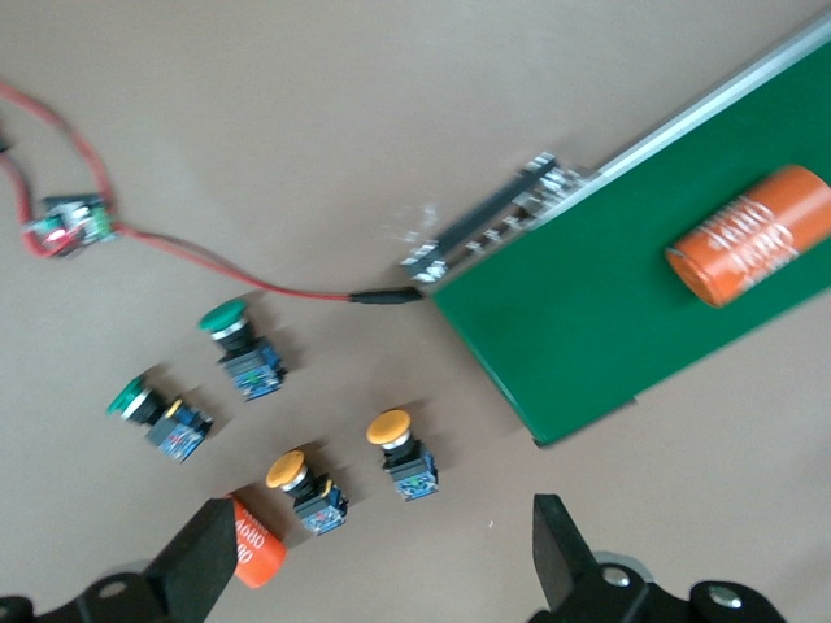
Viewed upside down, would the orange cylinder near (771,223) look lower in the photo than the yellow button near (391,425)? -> Yes.
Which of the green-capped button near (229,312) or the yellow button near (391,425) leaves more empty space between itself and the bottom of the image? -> The green-capped button.
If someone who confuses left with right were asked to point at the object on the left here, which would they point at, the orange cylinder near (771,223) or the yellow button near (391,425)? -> The orange cylinder.
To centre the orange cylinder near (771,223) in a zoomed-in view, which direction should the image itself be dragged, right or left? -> Left.
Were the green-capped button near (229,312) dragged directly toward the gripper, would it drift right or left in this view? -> Right.
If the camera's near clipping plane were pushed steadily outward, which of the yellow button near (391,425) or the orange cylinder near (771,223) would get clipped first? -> The orange cylinder.
